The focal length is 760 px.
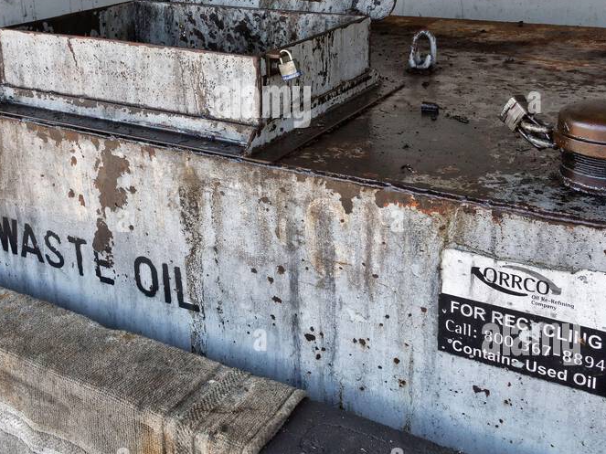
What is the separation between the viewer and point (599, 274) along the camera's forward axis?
1.28 meters

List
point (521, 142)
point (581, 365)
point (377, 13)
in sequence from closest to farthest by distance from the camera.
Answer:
point (581, 365), point (521, 142), point (377, 13)

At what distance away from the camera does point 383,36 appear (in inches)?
107

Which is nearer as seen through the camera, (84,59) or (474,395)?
(474,395)

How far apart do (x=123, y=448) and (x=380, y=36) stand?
176cm

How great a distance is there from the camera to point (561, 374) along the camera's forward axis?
1.37m

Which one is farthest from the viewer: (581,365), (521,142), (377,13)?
(377,13)

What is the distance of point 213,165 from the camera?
1575 mm

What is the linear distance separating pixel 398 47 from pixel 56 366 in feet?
4.99

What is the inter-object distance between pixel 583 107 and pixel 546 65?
94 cm

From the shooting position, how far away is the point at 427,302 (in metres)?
1.45

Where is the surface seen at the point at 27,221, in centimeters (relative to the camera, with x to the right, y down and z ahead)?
(-71, -1, 194)

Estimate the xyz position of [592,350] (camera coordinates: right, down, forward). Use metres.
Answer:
(0.48, 0.20, 1.32)

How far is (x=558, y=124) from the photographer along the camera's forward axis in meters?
1.38

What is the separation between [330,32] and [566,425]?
0.96 m

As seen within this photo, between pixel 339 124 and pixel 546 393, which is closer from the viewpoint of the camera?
pixel 546 393

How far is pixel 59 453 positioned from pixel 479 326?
36.2 inches

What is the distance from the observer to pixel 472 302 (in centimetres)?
140

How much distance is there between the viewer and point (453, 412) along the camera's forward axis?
1.50 meters

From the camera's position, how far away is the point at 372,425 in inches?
58.7

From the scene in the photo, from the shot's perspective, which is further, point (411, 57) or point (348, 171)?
point (411, 57)

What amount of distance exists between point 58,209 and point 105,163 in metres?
0.22

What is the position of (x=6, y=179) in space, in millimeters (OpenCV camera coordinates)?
(-766, -123, 1929)
